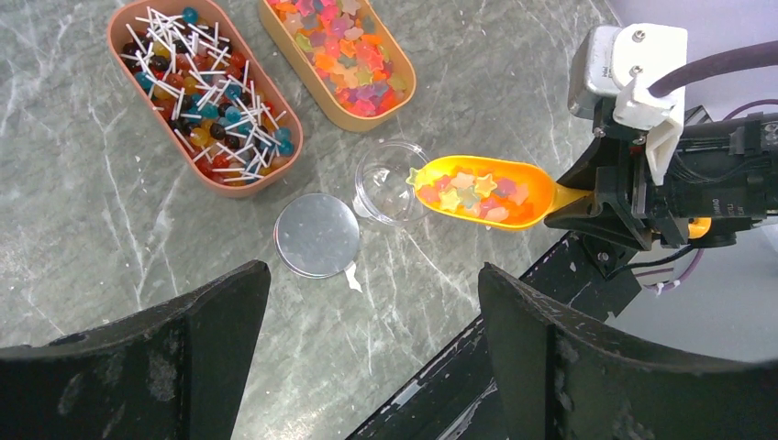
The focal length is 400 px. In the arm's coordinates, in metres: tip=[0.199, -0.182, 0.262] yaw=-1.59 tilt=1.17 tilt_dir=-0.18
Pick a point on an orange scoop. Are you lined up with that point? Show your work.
Orange scoop: at (544, 196)
Spot straight below the gripper: (289, 301)
Gap right in the picture ≈ 0.183 m
Gap up in the picture ≈ 0.083 m
Picture right, in the arm's axes = (cos(yaw), sin(yaw)) = (cos(-1.59), sin(-1.59)) = (-0.019, -1.000)
Picture up, in the arm's axes = (-sin(yaw), cos(yaw)) = (1.000, -0.019)
Move = gap right · picture right + gap up · picture up = 0.183 · (-0.019, -1.000) + 0.083 · (1.000, -0.019) = (0.080, -0.185) m
Goal = tip + move = (0.199, -0.182) + (0.080, -0.185) = (0.279, -0.367) m
Length of the move = √(0.080² + (-0.185)²) = 0.202 m
Lined up (within 0.02 m)? 0.202 ≥ 0.02, so no
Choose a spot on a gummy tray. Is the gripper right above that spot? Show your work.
Gummy tray: at (352, 123)
Spot straight below the gripper: (289, 301)
Gap right in the picture ≈ 0.048 m
Gap up in the picture ≈ 0.178 m
Picture right, in the arm's axes = (cos(yaw), sin(yaw)) = (cos(-1.59), sin(-1.59)) = (-0.019, -1.000)
Picture up, in the arm's axes = (-sin(yaw), cos(yaw)) = (1.000, -0.019)
Move = gap right · picture right + gap up · picture up = 0.048 · (-0.019, -1.000) + 0.178 · (1.000, -0.019) = (0.177, -0.051) m
Goal = tip + move = (0.199, -0.182) + (0.177, -0.051) = (0.376, -0.233) m
Length of the move = √(0.177² + (-0.051)²) = 0.184 m
Lined up (within 0.02 m)? 0.184 ≥ 0.02, so no
